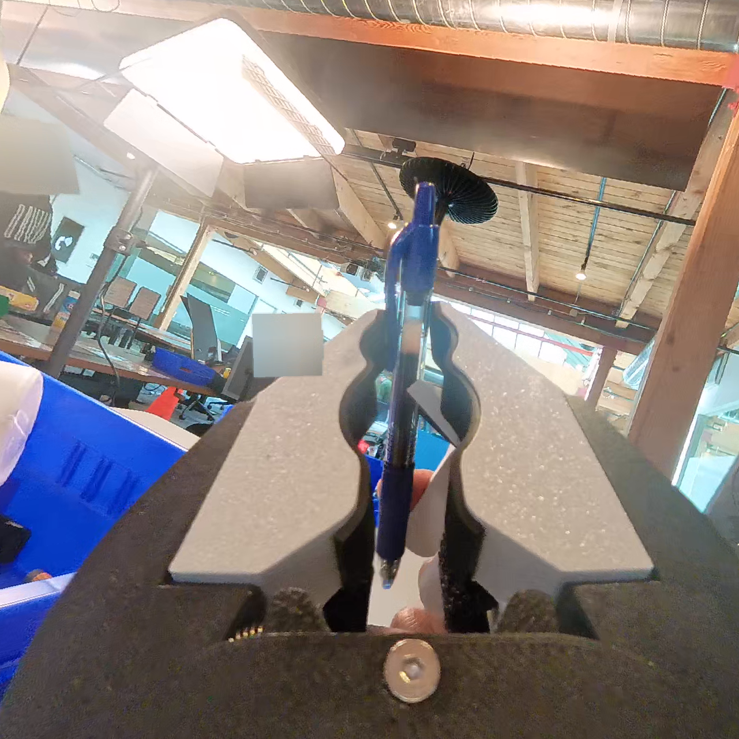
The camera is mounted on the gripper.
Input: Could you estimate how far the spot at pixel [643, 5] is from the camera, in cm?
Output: approx. 148.0 cm
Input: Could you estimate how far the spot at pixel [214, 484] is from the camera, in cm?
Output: approx. 8.0 cm
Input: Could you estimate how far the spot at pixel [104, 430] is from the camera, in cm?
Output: approx. 31.0 cm
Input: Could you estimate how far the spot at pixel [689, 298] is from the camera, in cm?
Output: approx. 158.1 cm
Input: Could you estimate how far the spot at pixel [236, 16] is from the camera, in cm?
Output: approx. 50.6 cm
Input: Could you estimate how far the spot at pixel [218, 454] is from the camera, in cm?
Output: approx. 8.6 cm
